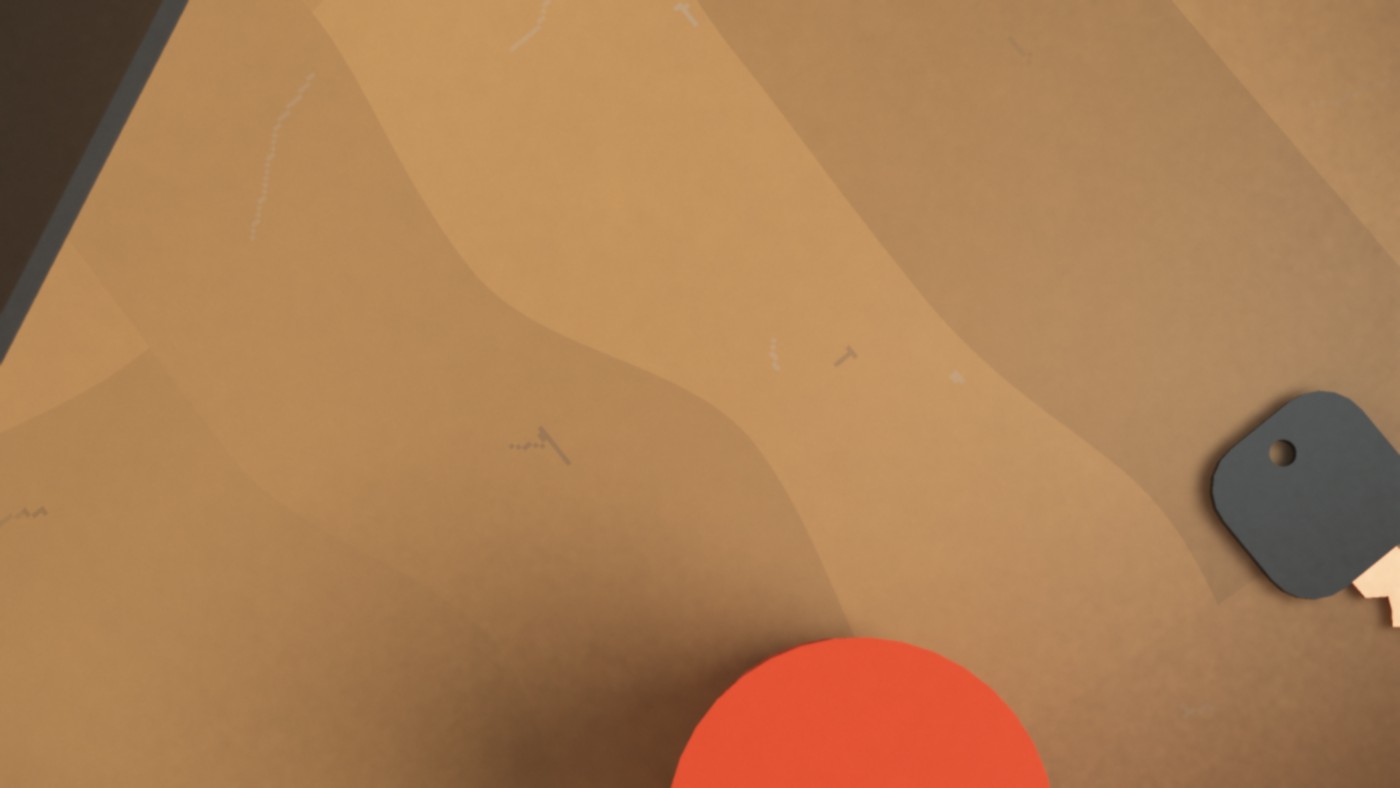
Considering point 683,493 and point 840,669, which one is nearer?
point 840,669

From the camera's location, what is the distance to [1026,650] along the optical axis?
18.40 inches

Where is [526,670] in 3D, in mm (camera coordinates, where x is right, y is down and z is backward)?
(-26, 41, -469)

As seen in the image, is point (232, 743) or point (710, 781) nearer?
point (710, 781)

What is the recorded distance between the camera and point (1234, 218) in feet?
1.547

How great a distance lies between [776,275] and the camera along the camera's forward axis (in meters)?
0.472

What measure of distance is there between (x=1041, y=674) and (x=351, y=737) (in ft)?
0.337

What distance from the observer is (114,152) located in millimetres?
476

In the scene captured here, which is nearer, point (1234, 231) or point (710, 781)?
point (710, 781)

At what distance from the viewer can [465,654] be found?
469 mm

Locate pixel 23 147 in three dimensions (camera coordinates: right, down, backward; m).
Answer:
(-0.063, -0.023, -0.295)

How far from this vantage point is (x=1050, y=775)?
0.466 meters

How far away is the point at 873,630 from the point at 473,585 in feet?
0.196

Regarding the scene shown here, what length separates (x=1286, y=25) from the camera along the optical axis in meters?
0.474

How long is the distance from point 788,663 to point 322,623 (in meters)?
0.103

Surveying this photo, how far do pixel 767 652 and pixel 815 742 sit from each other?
0.077 m

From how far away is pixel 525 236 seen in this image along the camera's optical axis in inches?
18.65

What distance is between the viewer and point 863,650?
392 millimetres

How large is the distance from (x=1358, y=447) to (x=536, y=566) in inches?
4.83

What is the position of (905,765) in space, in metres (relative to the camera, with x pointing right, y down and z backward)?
(0.025, 0.046, -0.391)

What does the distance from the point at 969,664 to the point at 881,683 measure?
0.254 feet
